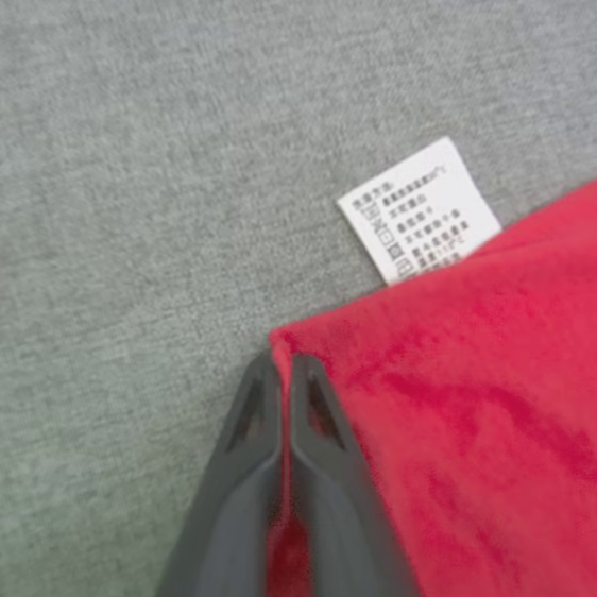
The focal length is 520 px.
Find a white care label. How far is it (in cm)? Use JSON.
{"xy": [421, 217], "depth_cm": 10.0}
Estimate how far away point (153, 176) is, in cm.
9.7
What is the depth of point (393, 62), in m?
0.10
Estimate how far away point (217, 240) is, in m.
0.10
